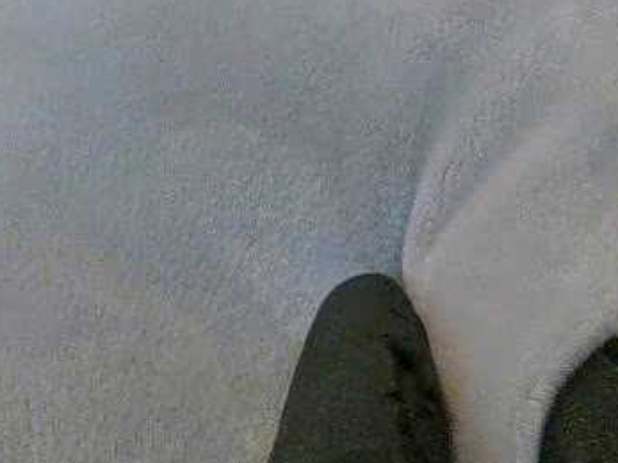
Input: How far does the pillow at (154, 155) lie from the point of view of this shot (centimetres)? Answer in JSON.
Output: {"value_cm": 11.3}
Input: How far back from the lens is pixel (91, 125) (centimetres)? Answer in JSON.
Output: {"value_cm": 11.7}
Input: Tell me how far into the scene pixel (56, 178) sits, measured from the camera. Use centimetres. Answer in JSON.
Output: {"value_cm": 11.2}
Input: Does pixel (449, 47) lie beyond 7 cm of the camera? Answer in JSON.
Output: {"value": true}
